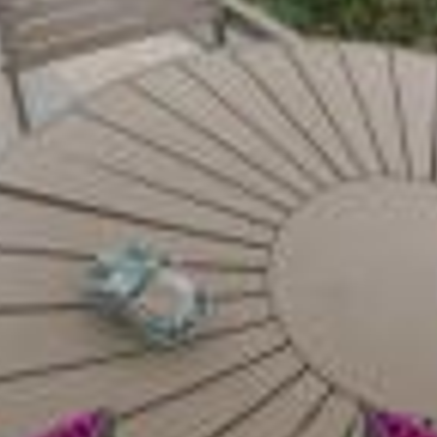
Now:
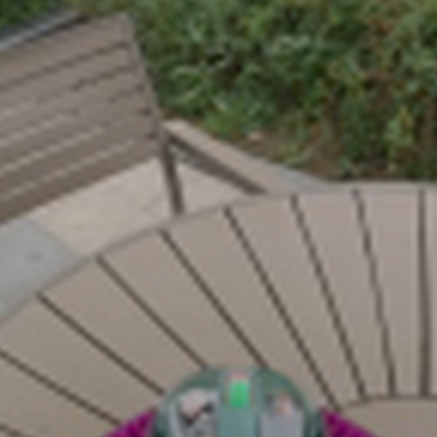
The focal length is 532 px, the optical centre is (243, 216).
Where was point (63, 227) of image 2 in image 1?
[95, 97]
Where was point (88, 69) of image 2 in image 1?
out of view
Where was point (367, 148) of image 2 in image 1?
hidden
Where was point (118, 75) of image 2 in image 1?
out of view
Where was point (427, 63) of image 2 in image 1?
out of view
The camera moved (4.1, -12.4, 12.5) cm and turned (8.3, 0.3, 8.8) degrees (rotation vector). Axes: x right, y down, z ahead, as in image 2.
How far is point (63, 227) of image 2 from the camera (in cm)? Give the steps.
In image 1: (95, 97)
Lens distortion: too large to triangulate
Depth: about 194.1 cm
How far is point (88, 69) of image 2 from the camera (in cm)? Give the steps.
In image 1: out of view, so can't triangulate
Depth: about 92.6 cm
